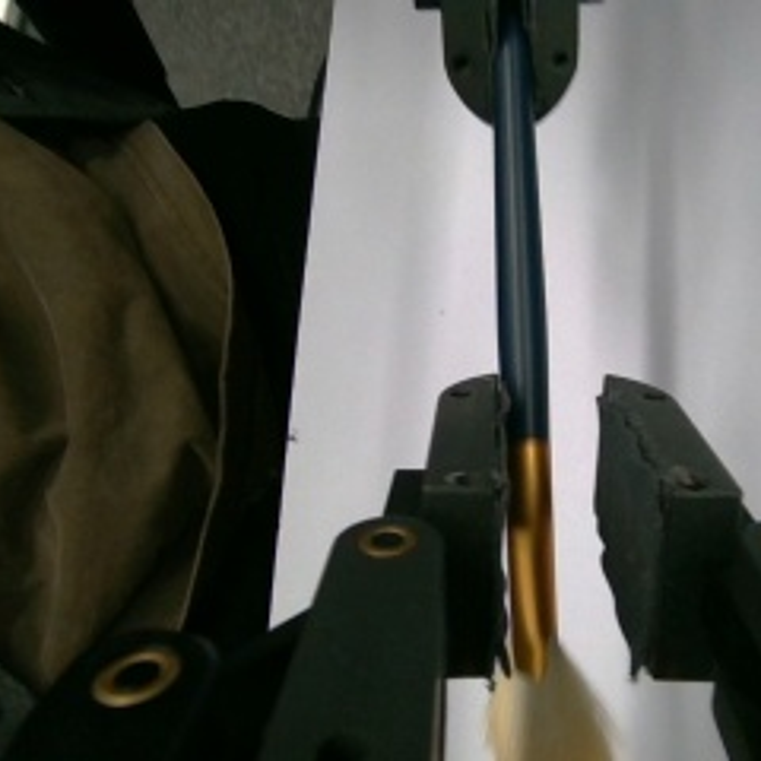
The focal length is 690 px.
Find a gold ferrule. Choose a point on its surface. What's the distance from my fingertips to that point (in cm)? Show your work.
Where the fingertips would meet: at (536, 421), depth ~ 11.2 cm
Gold ferrule: at (531, 455), depth ~ 9.3 cm
Ahead = object depth - fingertip depth = 9.3 - 11.2 = -1.9 cm
Right of the fingertips ~ -0.2 cm
Down from the fingertips ~ 0.3 cm
Distance = sqrt(ahead**2 + right**2 + down**2) = sqrt((-1.9)**2 + (-0.2)**2 + 0.3**2) = 1.9 cm
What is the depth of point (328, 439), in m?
0.206
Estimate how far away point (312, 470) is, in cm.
20.4
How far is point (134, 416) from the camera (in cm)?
28.1
